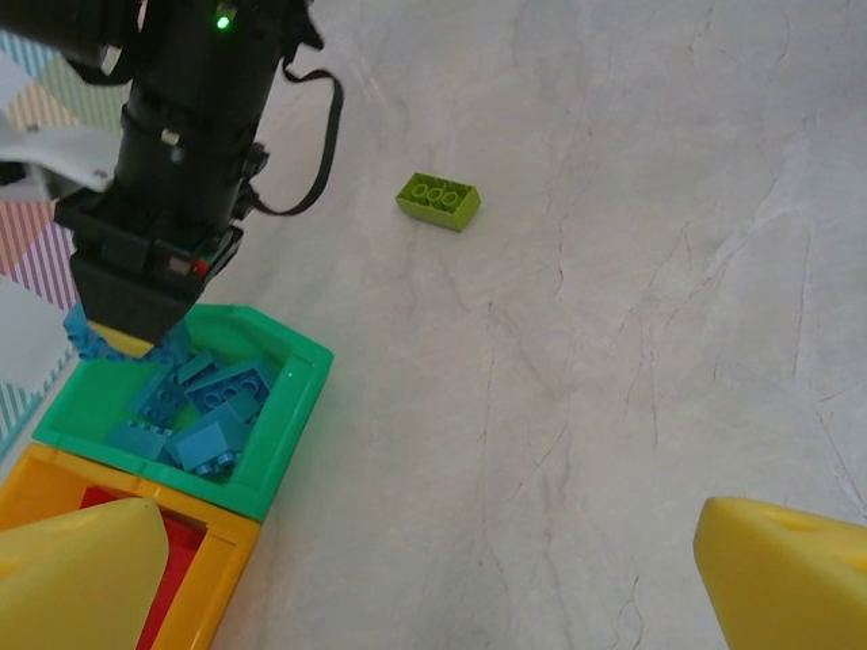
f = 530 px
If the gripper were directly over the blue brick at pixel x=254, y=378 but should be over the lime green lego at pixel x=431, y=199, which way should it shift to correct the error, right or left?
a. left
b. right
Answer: b. right
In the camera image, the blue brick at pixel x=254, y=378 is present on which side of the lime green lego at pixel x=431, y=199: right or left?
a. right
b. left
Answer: b. left
